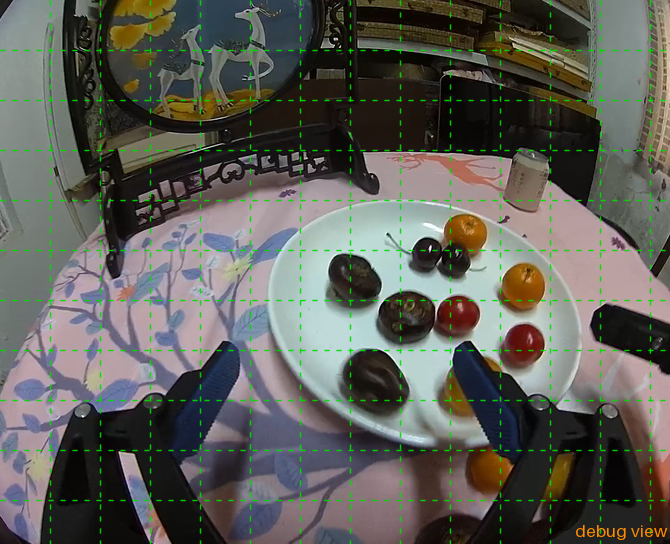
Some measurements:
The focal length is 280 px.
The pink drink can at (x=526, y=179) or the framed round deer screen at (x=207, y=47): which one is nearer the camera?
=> the framed round deer screen
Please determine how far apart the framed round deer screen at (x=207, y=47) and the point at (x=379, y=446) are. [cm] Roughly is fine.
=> 43 centimeters
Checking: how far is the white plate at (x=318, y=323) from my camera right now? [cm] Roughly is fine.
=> 21 centimeters
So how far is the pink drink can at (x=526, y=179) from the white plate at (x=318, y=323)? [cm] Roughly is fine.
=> 37 centimeters
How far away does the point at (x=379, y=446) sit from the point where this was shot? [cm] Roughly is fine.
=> 14 centimeters
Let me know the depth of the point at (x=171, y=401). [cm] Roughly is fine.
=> 7 centimeters
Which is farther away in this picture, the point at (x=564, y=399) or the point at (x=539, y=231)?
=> the point at (x=539, y=231)
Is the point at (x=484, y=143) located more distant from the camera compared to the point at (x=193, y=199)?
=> yes
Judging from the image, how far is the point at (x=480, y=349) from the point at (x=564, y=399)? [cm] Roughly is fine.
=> 9 centimeters
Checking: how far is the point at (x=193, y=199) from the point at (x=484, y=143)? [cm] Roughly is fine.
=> 109 centimeters
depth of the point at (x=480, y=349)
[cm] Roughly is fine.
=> 19 centimeters
